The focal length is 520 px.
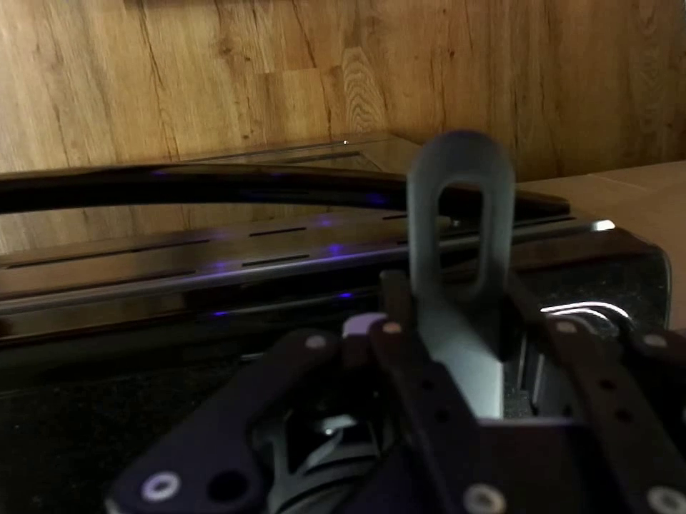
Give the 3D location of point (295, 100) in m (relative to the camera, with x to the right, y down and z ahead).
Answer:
(-0.098, -0.326, 1.092)

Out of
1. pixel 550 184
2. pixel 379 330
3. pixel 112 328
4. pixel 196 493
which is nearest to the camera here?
pixel 196 493

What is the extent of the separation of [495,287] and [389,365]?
6.3 centimetres

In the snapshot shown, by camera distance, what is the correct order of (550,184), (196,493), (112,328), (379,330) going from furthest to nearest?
(550,184) → (112,328) → (379,330) → (196,493)

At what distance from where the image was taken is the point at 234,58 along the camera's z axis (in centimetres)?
105.7

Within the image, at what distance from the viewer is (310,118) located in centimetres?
110.5

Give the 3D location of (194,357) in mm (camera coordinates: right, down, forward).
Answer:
(-70, 47, 248)

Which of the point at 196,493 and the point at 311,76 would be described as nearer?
the point at 196,493

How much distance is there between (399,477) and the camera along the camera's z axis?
0.083 m

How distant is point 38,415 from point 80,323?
49 millimetres

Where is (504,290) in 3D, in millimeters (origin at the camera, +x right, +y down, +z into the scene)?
(49, 10, 158)

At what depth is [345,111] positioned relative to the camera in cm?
110.4

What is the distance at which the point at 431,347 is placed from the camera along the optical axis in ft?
0.523

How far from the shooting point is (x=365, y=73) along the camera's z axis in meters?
1.084

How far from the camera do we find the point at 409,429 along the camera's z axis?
0.283ft

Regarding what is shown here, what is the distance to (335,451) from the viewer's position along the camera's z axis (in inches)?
10.23

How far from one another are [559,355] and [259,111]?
3.457 feet

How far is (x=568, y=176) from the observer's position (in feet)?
3.612

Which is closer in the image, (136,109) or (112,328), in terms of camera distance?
(112,328)

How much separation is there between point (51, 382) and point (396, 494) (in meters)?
0.219

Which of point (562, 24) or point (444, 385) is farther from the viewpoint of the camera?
point (562, 24)

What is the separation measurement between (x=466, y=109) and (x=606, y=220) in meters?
0.888

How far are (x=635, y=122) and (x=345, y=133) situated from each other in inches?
25.45
